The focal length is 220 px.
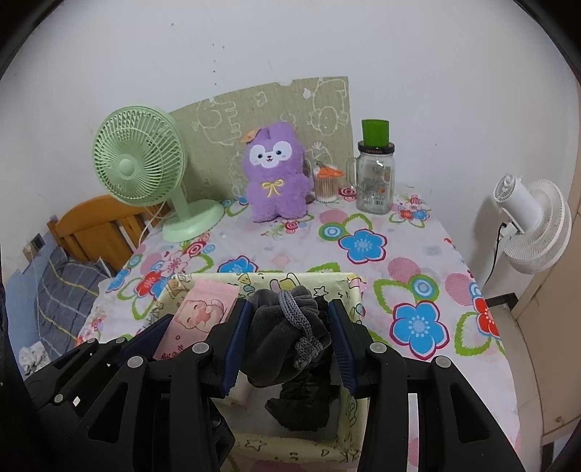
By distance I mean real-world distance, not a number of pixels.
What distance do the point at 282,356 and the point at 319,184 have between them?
41.9 centimetres

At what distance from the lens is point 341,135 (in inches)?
18.38

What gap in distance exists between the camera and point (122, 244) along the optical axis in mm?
729

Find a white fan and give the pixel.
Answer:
(534, 225)

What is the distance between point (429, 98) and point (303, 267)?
498mm

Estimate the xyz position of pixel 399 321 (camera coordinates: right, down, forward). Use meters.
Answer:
(0.137, 0.090, 0.241)

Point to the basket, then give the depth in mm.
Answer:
(348, 290), 186 mm

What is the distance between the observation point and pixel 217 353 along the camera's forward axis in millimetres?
75

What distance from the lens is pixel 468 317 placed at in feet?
0.704

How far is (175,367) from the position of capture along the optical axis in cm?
6.3

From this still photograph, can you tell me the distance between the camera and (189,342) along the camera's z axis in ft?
0.390

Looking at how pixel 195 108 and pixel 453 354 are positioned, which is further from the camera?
pixel 195 108

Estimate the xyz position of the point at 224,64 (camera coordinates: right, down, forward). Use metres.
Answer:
(-0.147, -0.424, 0.368)

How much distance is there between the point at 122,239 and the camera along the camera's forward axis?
2.360ft

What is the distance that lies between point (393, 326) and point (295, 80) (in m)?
0.505

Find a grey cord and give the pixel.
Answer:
(298,322)

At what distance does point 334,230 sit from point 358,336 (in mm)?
333

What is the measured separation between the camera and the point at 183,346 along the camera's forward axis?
11.7cm

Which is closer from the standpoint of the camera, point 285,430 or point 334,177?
point 285,430

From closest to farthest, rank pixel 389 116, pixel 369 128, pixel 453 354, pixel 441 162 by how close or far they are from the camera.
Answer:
pixel 453 354
pixel 369 128
pixel 389 116
pixel 441 162
